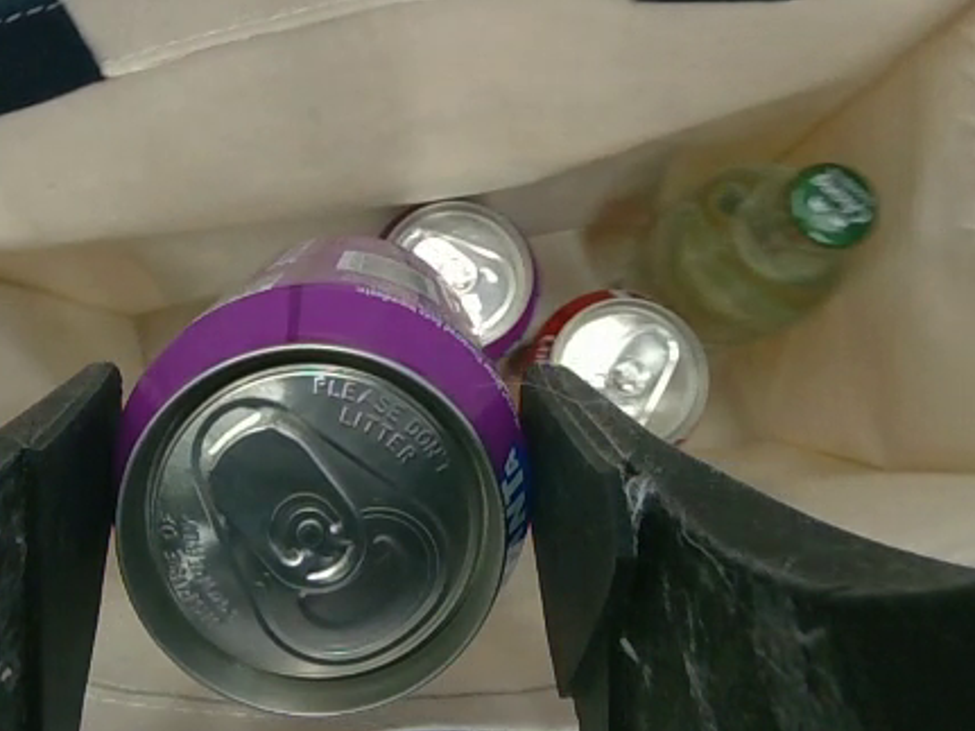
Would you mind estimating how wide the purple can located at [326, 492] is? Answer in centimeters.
5.9 cm
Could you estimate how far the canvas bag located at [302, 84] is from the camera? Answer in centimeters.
25.3 cm
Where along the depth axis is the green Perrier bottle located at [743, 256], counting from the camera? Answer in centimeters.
29.8 cm
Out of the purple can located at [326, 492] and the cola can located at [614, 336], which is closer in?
The purple can
